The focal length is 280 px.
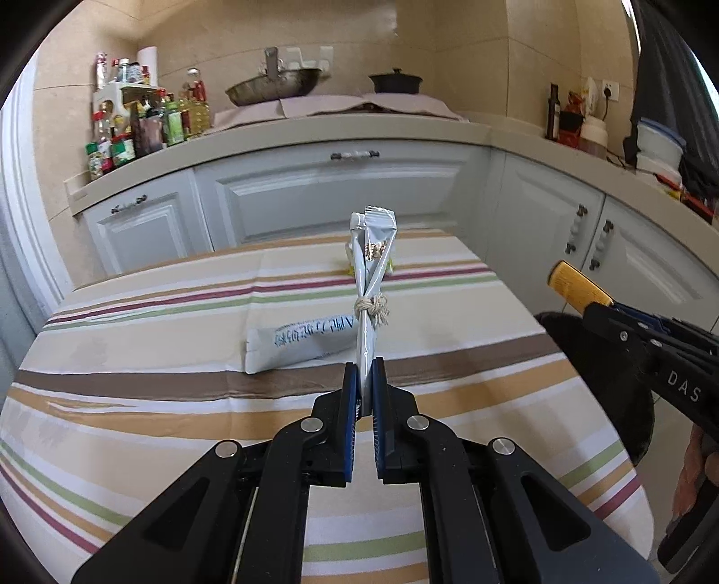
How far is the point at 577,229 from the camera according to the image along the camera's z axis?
17.56 inches

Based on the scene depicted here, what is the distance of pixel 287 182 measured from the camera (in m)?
0.604

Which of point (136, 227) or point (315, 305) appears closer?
point (315, 305)

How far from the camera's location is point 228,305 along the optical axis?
28.0 cm

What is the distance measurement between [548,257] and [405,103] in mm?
564

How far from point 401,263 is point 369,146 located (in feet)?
1.364

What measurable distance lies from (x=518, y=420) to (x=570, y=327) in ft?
0.975

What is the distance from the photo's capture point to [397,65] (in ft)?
2.862

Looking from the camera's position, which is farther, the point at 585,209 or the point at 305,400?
the point at 585,209

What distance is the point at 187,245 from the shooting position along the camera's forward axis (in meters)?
0.610

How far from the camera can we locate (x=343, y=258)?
0.355 metres

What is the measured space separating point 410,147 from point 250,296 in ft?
1.847

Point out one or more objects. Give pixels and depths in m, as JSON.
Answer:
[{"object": "striped table", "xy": [157, 360], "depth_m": 0.213}, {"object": "silver sachet", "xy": [372, 270], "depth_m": 0.141}]

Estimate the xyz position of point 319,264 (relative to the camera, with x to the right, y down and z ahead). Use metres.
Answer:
(-0.056, -0.047, 0.344)

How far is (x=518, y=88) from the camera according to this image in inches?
23.44

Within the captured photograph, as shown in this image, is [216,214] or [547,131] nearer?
[216,214]

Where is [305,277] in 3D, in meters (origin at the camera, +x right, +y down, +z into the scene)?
(-0.069, -0.029, 0.322)

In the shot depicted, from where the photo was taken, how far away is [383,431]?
0.256 feet
